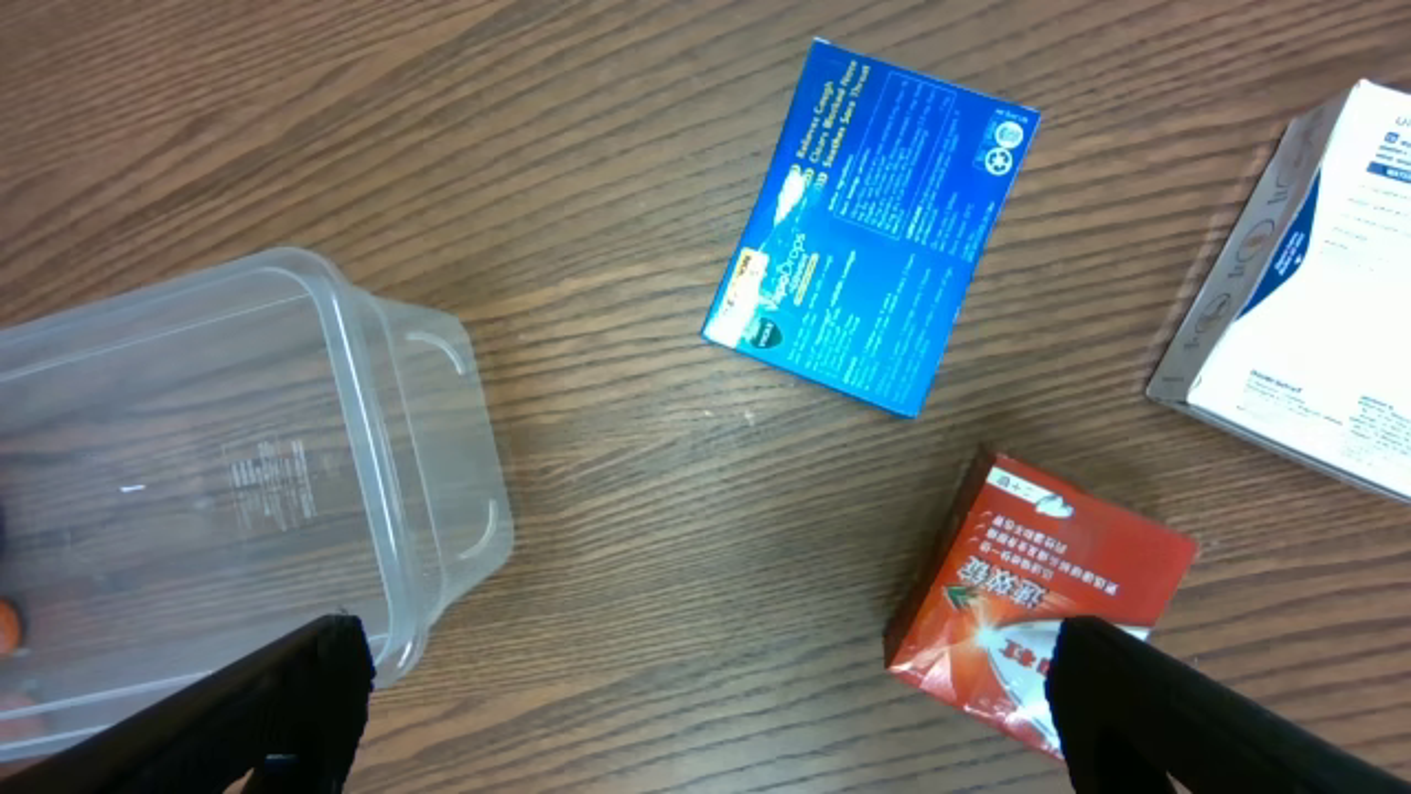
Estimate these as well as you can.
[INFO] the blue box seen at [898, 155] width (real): 7.7 cm
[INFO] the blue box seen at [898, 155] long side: 11.0 cm
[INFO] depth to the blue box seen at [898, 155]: 24.5 cm
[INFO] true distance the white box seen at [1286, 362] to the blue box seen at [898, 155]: 13.8 cm
